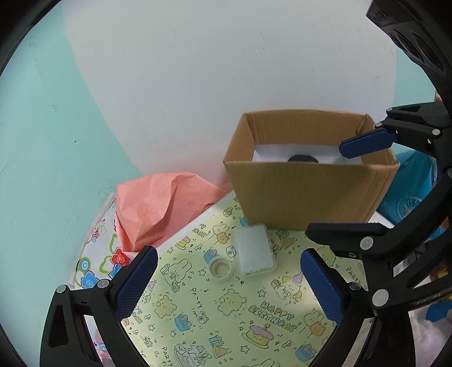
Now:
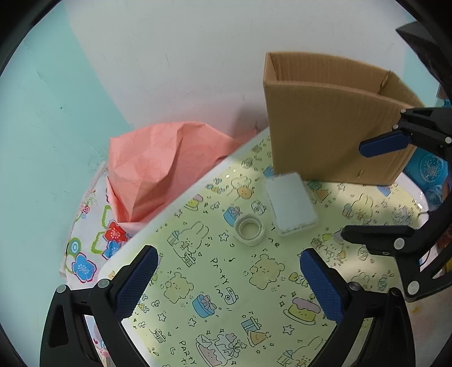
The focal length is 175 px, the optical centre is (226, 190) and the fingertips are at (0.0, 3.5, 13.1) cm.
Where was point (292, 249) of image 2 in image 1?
[253, 287]
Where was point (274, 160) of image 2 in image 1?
[244, 214]
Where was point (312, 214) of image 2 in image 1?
[271, 261]
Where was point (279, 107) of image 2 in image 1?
[239, 178]
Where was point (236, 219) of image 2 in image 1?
[211, 260]
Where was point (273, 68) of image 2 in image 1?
[249, 129]
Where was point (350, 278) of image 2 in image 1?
[304, 314]
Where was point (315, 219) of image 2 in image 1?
[273, 266]
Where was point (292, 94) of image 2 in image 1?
[246, 170]
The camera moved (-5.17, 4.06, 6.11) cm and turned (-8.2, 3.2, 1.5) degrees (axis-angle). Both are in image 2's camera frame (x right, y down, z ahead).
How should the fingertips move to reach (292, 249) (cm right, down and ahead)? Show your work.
In image 1: (253, 287)
Lens distortion: significant, but it mostly cancels in the depth
With the camera's turn undone = (253, 287) rotated by (8.2, -3.2, -1.5) degrees = (244, 255)
Disparity in x = 244 − 292 = -48 px
Pixels from centre = 244 − 226 = 18 px
Depth = (focal length × move right − pixels from centre × move ahead) / disparity = (175 × (-5.17) − 18 × 6.11) / (-48) = (-904.75 − 109.98) / (-48) = -1014.73 / (-48) = 21.1 cm
Right of the camera ≈ 8.8 cm
Down from the camera ≈ 8.0 cm
From the fingertips = (right, down, depth) − fingertips = (8.8, 8.0, 21.1) − (0.0, 3.5, 13.1) = (8.8, 4.5, 8.0) cm
Between the fingers? no
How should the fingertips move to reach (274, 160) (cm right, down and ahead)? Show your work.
In image 1: (244, 214)
Lens distortion: small
With the camera's turn undone = (244, 214) rotated by (8.2, -3.2, -1.5) degrees = (234, 188)
Disparity in x = 234 − 274 = -40 px
Pixels from centre = 234 − 226 = 8 px
Depth = (focal length × move right − pixels from centre × move ahead) / disparity = (175 × (-5.17) − 8 × 6.11) / (-40) = (-904.75 − 48.88) / (-40) = -953.63 / (-40) = 23.8 cm
Right of the camera ≈ 6.8 cm
Down from the camera ≈ -4.2 cm
From the fingertips = (right, down, depth) − fingertips = (6.8, -4.2, 23.8) − (0.0, 3.5, 13.1) = (6.8, -7.7, 10.7) cm
Between the fingers? no
